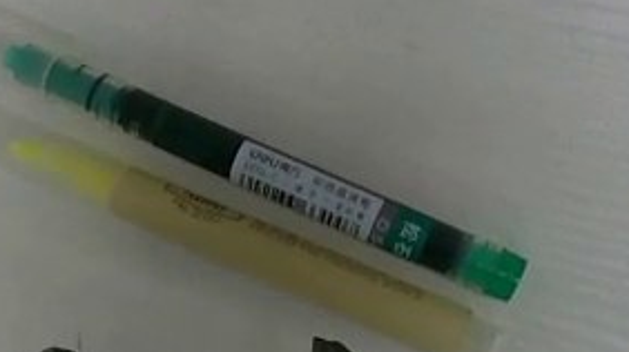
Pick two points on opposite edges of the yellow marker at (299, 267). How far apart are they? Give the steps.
Actual size ≈ 11.1 cm
Opposite edges: (10, 145), (484, 346)
Apparent size = √((484 - 10)² + (346 - 145)²) = 515 px
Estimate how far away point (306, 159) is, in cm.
17.8
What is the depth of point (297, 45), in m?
0.175
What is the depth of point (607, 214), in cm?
16.3
